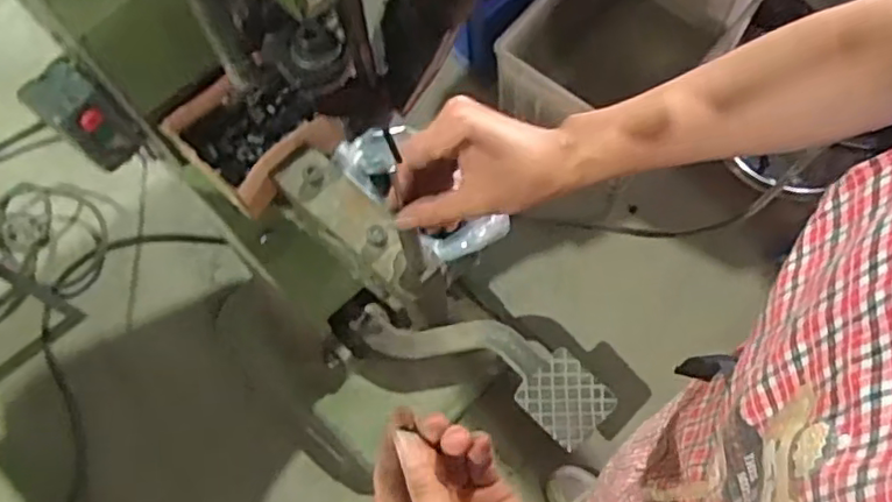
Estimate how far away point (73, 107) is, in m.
0.579
